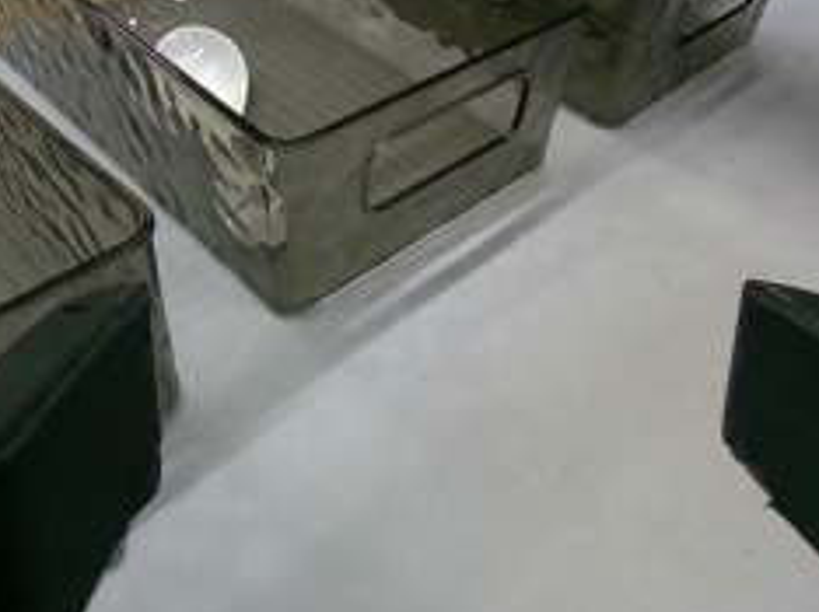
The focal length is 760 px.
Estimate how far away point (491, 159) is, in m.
0.30
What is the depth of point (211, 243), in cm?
28.5
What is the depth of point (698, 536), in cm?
22.1
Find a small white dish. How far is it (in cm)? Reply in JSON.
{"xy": [197, 47], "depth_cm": 35.0}
